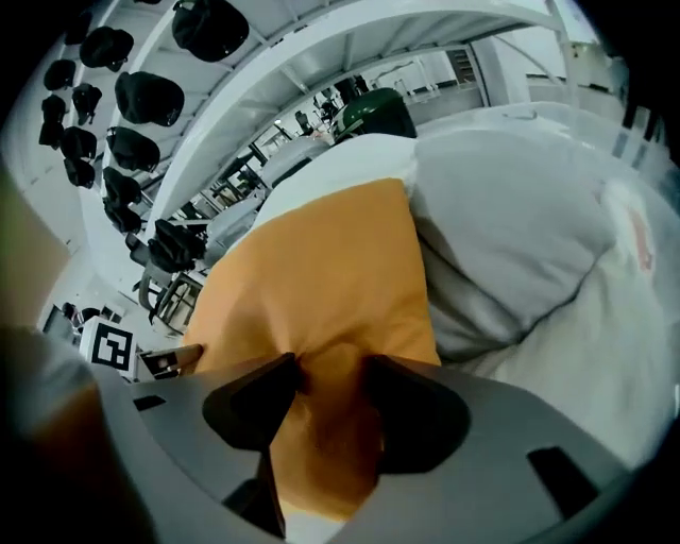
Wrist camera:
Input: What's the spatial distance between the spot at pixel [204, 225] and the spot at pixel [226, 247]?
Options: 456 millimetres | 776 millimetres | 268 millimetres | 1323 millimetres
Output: 268 millimetres
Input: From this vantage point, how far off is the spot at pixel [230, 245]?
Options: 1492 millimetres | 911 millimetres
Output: 911 millimetres
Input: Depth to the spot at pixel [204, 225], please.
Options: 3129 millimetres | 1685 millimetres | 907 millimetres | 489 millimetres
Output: 907 millimetres
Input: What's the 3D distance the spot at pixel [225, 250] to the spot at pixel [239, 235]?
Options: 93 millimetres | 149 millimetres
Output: 149 millimetres
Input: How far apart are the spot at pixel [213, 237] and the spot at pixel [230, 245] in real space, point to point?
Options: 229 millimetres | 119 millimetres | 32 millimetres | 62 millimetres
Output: 119 millimetres
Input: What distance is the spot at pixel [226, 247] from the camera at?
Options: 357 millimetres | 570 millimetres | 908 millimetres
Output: 908 millimetres
